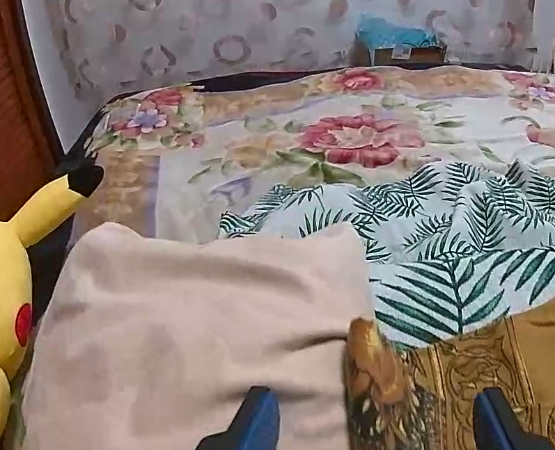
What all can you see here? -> I can see a bed with a floral sheet, a beige cloth, a leaf-print fabric, a golden-brown patterned cloth, a yellow plush toy, a small box with blue plastic on it, and the dark gripper tips.
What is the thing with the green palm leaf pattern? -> It's a piece of white fabric printed with green leaves.
Is point (462,28) farther from the camera than the folded beige cloth located at (188,354)? (Y/N) -> Y.
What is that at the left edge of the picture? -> a yellow Pikachu plush toy
From the viewpoint of this shot, is point (212,8) under 40 inches away? (Y/N) -> N.
